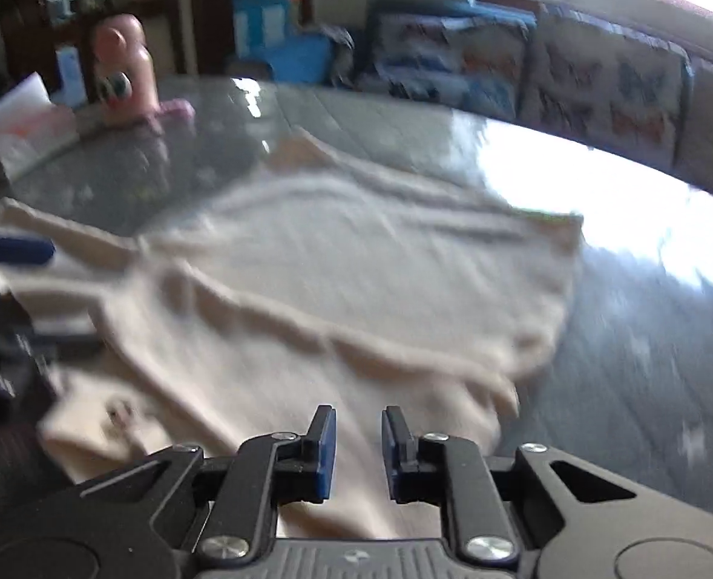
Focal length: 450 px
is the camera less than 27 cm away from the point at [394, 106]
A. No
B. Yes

A.

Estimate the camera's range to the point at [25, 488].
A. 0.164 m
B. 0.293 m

A.

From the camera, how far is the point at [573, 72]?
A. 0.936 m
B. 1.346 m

B.

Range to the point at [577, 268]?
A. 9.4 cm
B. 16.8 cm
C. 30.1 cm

C.

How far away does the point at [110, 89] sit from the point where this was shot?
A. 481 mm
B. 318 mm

A.

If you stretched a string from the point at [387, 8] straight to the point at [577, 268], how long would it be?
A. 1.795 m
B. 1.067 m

A.

